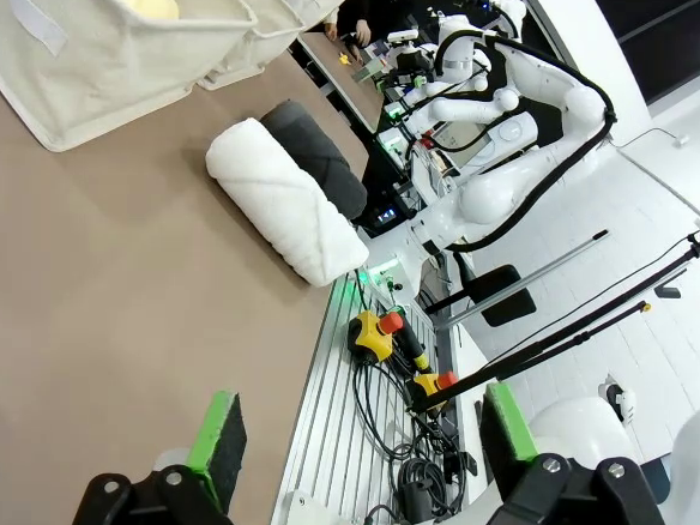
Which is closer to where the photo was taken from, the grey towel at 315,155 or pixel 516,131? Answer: That would be the grey towel at 315,155.
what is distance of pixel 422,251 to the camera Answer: Around 104.0 cm.
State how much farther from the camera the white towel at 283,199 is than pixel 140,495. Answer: 37.6 cm.
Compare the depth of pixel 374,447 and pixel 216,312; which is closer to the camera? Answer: Pixel 216,312 is closest.
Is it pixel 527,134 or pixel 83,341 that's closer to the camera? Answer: Should be pixel 83,341.
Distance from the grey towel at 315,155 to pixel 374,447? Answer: ~49.5 cm
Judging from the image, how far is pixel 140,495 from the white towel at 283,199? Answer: Around 39.6 cm, point to point.
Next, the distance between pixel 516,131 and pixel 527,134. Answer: About 12.8 cm apart.
